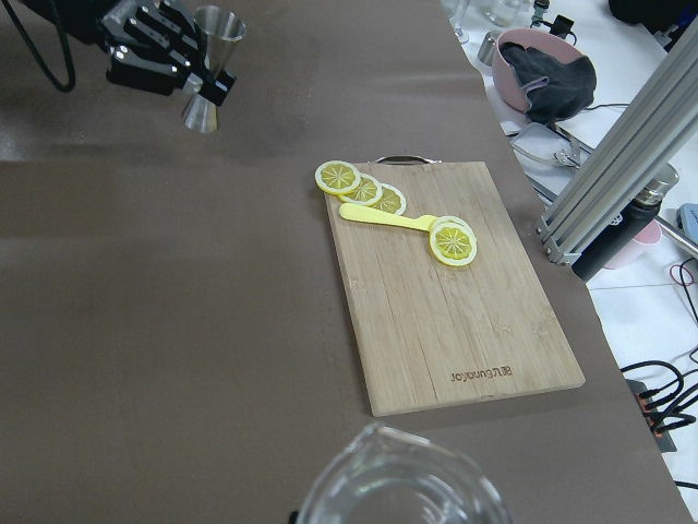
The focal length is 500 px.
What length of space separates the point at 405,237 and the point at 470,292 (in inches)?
3.97

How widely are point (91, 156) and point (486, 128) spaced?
56.3 cm

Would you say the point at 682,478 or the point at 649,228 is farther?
the point at 649,228

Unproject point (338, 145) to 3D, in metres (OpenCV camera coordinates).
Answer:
(-0.016, -0.160, 0.705)

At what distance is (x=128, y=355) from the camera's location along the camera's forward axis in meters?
0.483

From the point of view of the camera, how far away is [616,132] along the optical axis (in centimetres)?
53.4

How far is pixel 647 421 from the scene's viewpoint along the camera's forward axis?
589 mm

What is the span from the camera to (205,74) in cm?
54.0

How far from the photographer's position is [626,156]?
1.708 ft

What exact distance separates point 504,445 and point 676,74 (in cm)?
38.7

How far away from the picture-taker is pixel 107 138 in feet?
2.076

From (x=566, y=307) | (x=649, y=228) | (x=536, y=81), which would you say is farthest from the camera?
(x=536, y=81)

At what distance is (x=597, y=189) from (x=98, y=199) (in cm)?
56.5

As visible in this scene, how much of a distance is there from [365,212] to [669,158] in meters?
0.318

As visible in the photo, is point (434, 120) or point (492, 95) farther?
point (492, 95)

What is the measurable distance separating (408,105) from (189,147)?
1.121ft

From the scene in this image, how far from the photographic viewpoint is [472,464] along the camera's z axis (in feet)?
1.590

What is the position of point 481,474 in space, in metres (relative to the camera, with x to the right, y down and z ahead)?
(0.125, 0.204, 0.481)

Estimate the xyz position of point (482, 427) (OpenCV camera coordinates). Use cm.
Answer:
(13.4, 16.9, 50.9)

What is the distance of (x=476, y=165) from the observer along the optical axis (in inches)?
27.88

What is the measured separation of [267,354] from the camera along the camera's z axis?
1.676ft

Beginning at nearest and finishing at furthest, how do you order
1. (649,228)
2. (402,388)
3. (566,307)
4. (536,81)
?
1. (402,388)
2. (566,307)
3. (649,228)
4. (536,81)

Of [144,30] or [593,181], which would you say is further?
[593,181]
